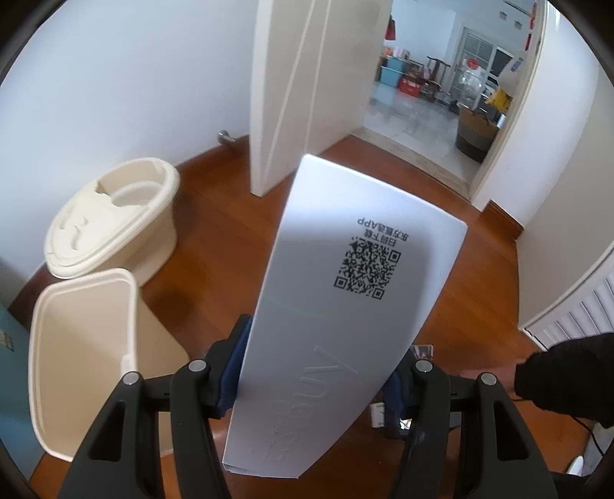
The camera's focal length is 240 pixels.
**What's the as-the-crow-flies distance from the spot at (476, 246) to the spot at (413, 261), in meters? Roughly is fine. Tell me briefly.**
Taking depth into account, the spot at (476, 246) and the spot at (413, 261) are 0.96 meters apart.

**What's the as-the-crow-flies distance from the spot at (365, 240) to the spot at (213, 276), in meters? Roughly is fine. Tell me briefly.**
Taking depth into account, the spot at (365, 240) and the spot at (213, 276) are 0.54 meters apart.

**What's the as-the-crow-flies distance from the spot at (399, 306) to the spot at (187, 209), in meters? Roughly is fine. Tell me briefly.**
Taking depth into account, the spot at (399, 306) and the spot at (187, 209) are 0.76 meters apart.

